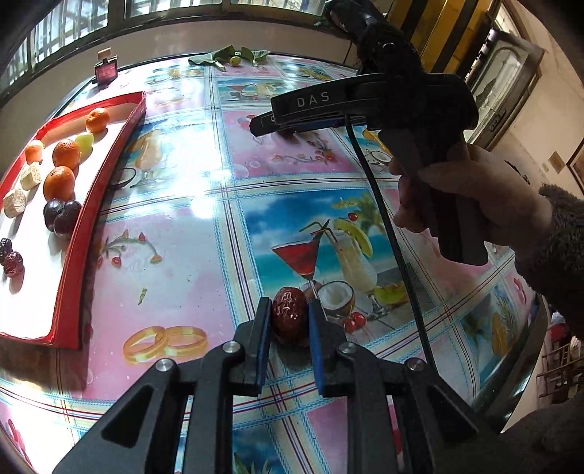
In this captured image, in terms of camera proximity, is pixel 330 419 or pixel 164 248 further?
pixel 164 248

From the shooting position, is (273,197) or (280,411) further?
(273,197)

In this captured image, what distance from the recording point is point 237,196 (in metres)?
0.170

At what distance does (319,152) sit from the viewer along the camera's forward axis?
224 millimetres

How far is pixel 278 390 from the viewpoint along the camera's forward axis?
10.0 centimetres

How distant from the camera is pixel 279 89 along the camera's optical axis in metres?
0.306

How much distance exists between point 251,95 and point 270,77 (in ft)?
0.396

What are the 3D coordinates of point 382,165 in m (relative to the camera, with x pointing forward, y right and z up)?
(0.243, 0.112, 0.097)

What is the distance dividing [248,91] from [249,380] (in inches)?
14.13

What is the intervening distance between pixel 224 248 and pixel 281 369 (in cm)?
8.4

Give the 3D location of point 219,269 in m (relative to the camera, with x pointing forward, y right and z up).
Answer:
(0.137, -0.045, -0.014)

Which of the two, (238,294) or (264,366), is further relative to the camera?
(238,294)

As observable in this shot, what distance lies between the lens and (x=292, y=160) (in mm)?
206

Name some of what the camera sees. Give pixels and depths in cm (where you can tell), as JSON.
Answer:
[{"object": "wrinkled red date", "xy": [289, 314], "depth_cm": 11.4}, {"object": "sleeve", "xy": [558, 241]}, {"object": "oranges", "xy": [59, 182]}, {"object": "red-rimmed tray", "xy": [93, 204]}]

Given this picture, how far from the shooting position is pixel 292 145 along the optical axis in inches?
8.66

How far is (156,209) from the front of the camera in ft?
0.485

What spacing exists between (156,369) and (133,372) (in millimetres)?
57

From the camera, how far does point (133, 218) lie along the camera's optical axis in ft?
0.458
